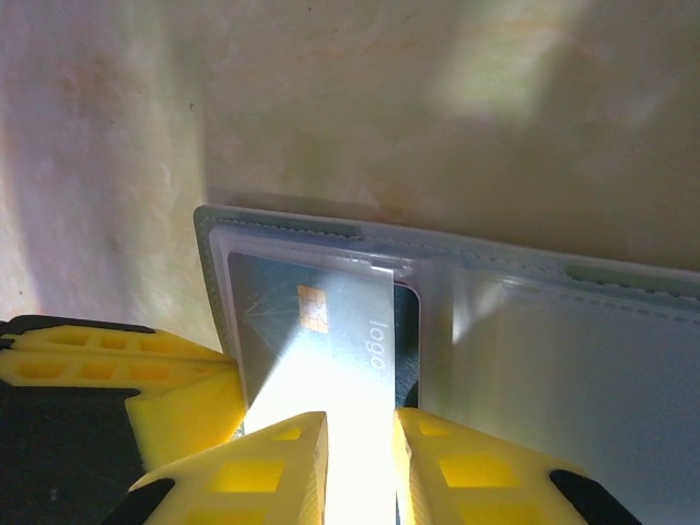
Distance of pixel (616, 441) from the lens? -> 69 mm
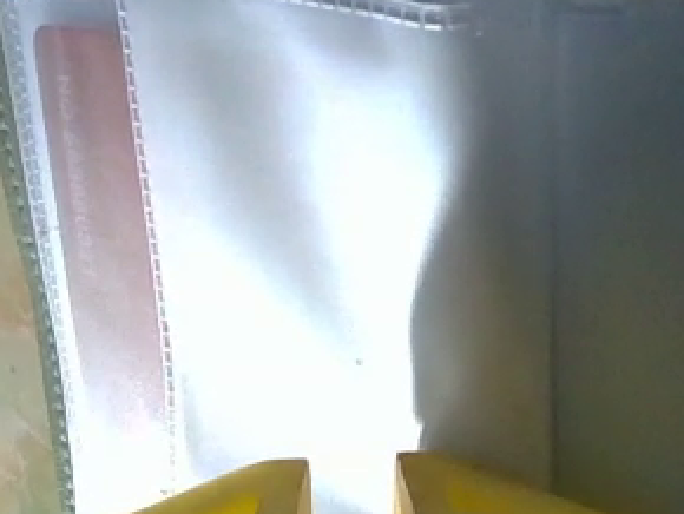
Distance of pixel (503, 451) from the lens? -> 88 mm
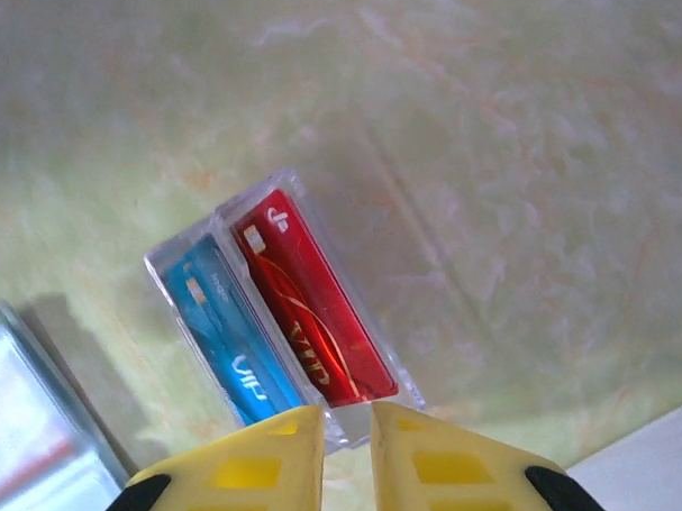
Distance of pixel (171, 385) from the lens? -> 211 mm
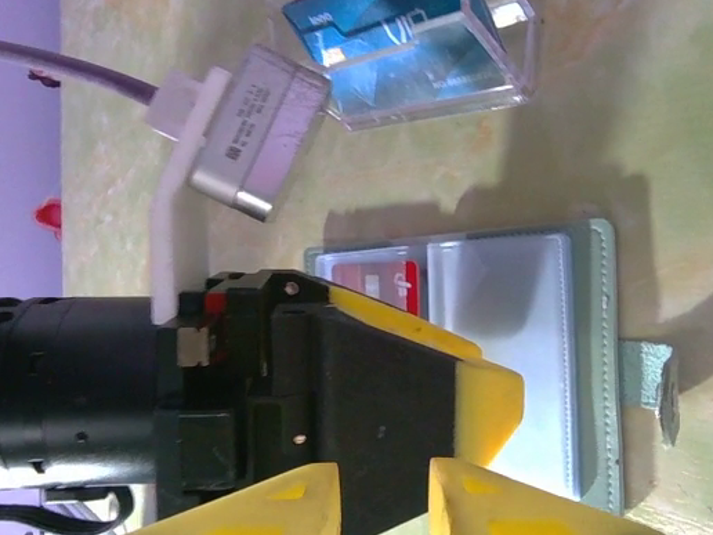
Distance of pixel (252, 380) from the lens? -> 136 mm
